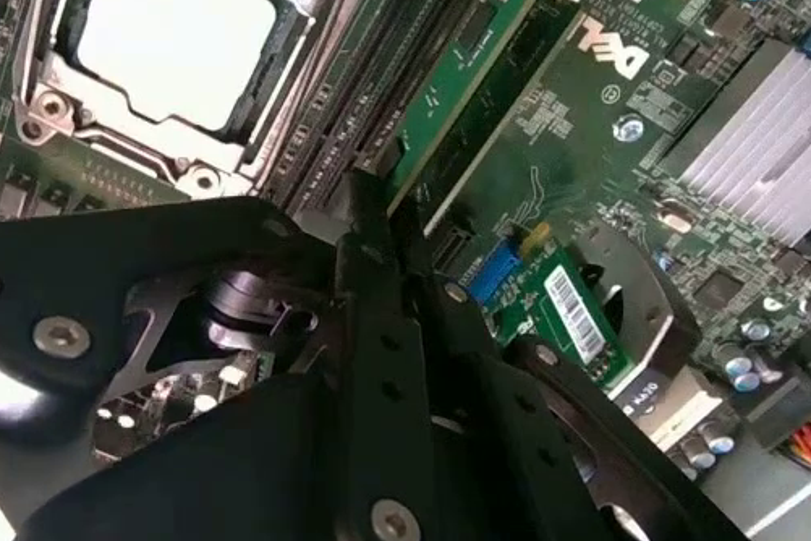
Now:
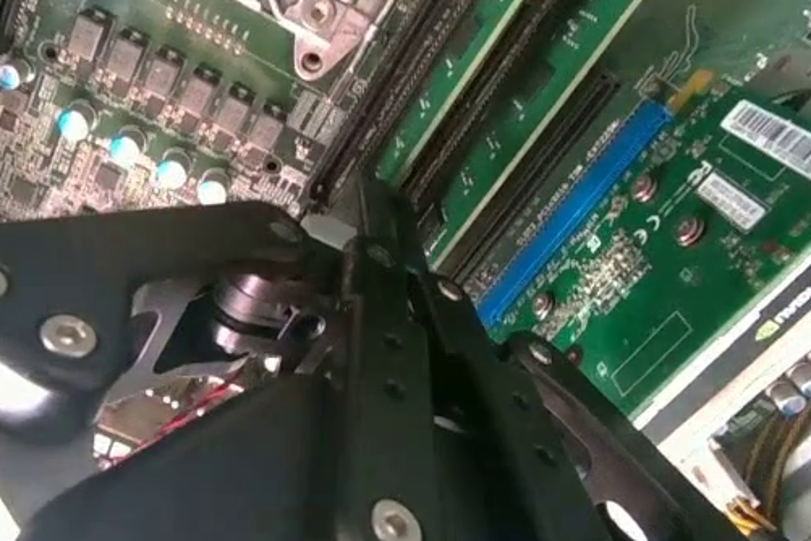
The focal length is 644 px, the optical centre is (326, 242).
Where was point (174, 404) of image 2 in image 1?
hidden
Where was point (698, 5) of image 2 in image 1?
[539, 166]
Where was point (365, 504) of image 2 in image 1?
on the gripper
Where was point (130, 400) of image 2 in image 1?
hidden
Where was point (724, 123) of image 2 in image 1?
[546, 283]
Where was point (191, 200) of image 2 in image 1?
hidden
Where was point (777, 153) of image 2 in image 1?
[570, 326]
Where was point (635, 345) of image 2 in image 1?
hidden
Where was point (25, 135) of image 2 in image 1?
out of view
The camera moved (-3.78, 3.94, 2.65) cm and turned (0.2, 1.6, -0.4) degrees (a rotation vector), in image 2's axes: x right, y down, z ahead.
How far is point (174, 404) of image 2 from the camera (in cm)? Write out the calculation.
In image 1: hidden, so can't triangulate
Estimated depth ≈ 20.6 cm
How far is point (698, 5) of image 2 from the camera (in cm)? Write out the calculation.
In image 1: (539, 166)
Lens distortion: small
With the camera's turn undone = (539, 166) rotated by (-0.2, -1.6, 0.4) degrees = (520, 170)
Shift in x = 520 - 698 = -178 px
Pixels from centre = 520 - 326 = 194 px
Depth = (focal length * move right - pixels from centre * move ahead) / shift = (644 * (-3.78) - 194 * 2.65) / (-178) = (-2434.32 - 514.1) / (-178) = -2948.42 / (-178) = 16.6 cm
